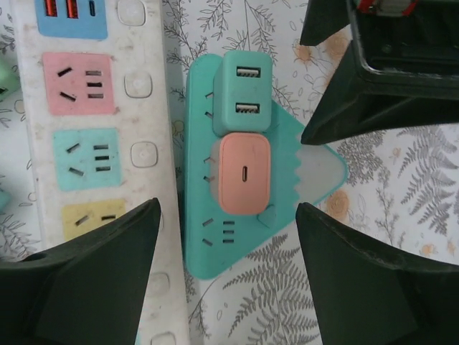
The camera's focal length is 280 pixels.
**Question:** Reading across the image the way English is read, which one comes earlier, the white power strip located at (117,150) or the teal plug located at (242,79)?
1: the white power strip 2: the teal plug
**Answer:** 1

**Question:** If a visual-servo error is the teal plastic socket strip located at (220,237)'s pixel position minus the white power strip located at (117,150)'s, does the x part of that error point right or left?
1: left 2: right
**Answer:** 2

